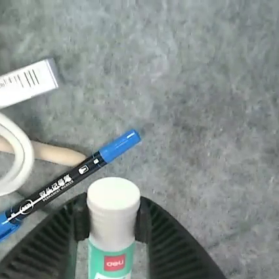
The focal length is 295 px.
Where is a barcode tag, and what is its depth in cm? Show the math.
Position in the image: (7, 85)
Opposite edges: (1, 75), (12, 104)
Size in the image = √((12 − 1)² + (104 − 75)²) = 31 px
Real size ≈ 1.7 cm
Distance from the camera = focal length × real size ÷ size in the image = 295 × 1.7 ÷ 31 = 16.2 cm
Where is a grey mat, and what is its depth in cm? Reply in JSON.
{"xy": [231, 98], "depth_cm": 18.8}
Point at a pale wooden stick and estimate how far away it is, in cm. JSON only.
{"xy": [57, 155], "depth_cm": 19.4}
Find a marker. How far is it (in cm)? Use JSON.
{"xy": [50, 190], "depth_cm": 19.7}
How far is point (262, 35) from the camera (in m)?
0.177
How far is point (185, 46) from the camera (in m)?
0.178
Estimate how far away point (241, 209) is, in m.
0.211
